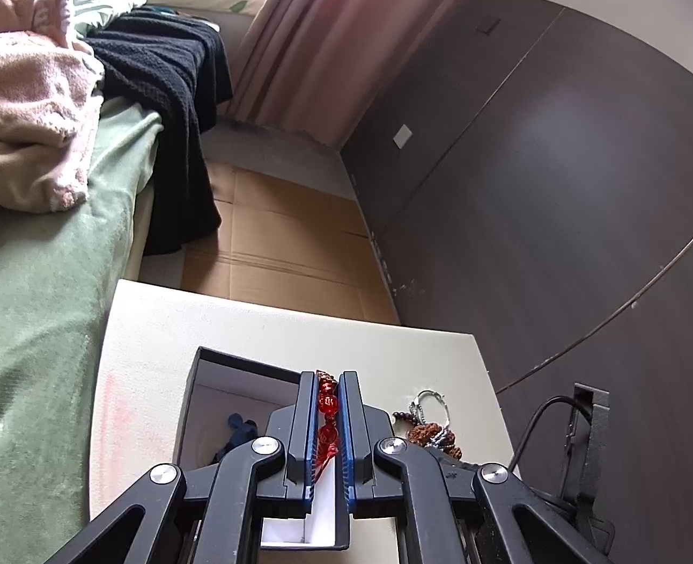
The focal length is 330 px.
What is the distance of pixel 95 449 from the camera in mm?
145

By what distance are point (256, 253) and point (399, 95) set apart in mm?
966

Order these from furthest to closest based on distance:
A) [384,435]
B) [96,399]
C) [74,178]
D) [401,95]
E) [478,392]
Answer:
[401,95] → [478,392] → [74,178] → [96,399] → [384,435]

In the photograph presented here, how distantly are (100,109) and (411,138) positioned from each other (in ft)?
3.593

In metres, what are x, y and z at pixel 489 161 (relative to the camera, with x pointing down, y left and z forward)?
(-0.354, -0.422, 0.862)

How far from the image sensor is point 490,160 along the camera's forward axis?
2.809ft

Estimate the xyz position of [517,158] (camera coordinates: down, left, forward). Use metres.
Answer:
(-0.340, -0.472, 0.773)

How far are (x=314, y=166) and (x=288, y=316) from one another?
4.230ft

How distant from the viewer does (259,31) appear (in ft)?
3.297

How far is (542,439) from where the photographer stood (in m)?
0.584

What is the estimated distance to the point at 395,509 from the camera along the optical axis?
0.068m

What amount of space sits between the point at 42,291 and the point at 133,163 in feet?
0.726

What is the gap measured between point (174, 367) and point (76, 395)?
82 millimetres

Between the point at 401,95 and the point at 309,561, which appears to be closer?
the point at 309,561

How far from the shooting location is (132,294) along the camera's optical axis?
22.7 cm

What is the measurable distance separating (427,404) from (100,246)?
0.365 m

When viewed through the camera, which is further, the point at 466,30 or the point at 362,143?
the point at 362,143

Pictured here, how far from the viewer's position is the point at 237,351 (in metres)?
0.253

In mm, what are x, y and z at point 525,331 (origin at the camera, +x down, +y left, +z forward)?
(111, -427, 695)

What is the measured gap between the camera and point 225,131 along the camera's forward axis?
4.208 ft

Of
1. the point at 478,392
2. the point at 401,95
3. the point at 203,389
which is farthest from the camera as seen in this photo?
the point at 401,95

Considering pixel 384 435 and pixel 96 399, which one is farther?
pixel 96 399

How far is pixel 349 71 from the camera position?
125.2 centimetres
